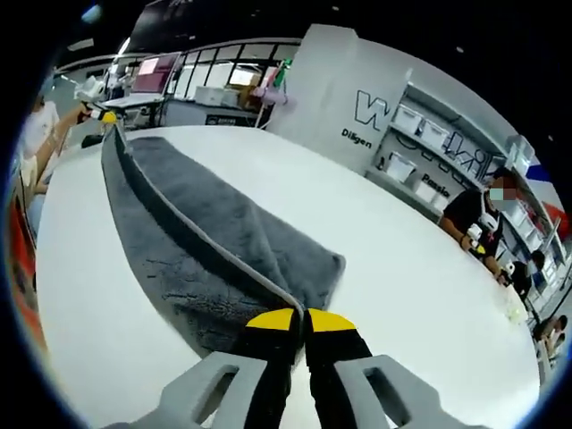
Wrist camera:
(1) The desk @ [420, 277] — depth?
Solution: 34.2 centimeters
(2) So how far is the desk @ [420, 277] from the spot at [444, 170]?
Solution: 250.7 centimeters
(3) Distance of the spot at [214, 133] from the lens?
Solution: 72.2 centimeters
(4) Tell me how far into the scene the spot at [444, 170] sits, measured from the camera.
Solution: 192.8 centimeters
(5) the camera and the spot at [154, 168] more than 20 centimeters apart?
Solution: yep
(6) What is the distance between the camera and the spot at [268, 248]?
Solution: 25.2 centimeters
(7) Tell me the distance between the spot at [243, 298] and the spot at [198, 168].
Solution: 33.7 centimeters
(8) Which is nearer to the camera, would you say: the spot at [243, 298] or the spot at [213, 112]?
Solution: the spot at [243, 298]
